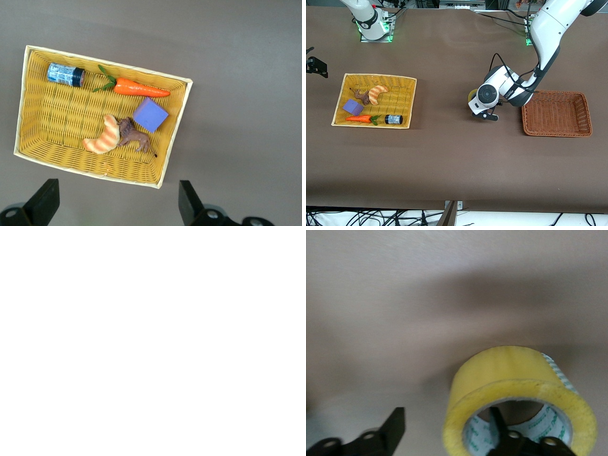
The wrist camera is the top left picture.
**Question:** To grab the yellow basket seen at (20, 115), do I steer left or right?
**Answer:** left

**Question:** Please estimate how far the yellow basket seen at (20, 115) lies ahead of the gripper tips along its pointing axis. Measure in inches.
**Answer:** roughly 13.4 in

